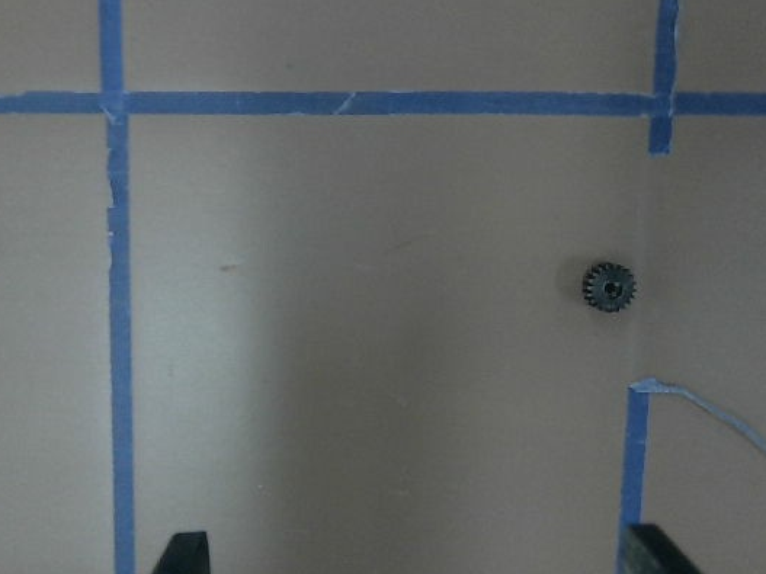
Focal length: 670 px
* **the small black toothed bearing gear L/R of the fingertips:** Right
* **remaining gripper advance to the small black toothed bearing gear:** 149 mm
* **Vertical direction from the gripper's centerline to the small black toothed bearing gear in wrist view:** Up
